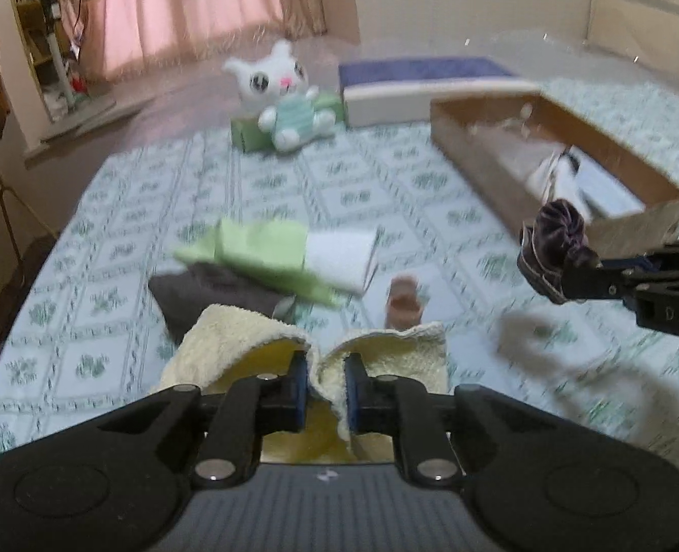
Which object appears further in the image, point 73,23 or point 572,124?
point 73,23

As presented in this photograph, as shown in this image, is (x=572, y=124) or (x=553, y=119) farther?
(x=553, y=119)

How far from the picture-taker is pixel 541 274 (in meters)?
0.211

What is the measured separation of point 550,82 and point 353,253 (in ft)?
2.647

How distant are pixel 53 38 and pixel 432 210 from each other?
66.03 inches

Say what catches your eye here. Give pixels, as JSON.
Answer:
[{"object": "pale yellow terry towel", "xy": [236, 338]}]

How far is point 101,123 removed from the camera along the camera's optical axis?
46.64 inches

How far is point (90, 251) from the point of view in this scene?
42.6 centimetres

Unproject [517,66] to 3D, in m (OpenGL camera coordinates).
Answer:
(0.508, 0.584, -0.868)

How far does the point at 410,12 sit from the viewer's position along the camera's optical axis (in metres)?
1.192

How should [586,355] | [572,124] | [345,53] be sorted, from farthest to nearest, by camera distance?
[345,53], [572,124], [586,355]

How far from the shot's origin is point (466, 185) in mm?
445

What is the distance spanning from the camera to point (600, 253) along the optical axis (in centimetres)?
29.7

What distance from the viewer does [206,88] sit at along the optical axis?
1005mm

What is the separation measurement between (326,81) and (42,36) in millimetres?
1431

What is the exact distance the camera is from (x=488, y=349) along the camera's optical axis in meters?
0.275

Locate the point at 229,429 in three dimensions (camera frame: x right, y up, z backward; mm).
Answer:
(-23, -33, -74)

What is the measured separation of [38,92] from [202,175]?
4.934 feet
